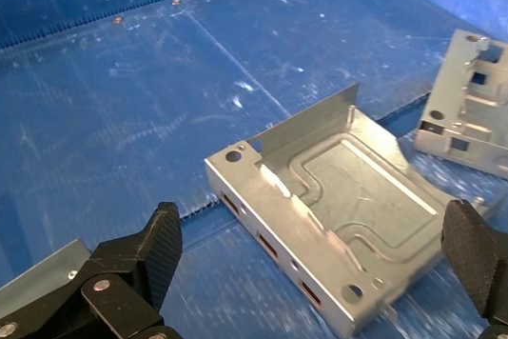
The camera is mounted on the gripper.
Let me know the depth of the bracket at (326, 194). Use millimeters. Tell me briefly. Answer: The distance between the lens and the bracket at (326, 194) is 238 mm.
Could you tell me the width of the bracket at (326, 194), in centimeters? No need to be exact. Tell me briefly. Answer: Measured across, the bracket at (326, 194) comes to 12 cm.
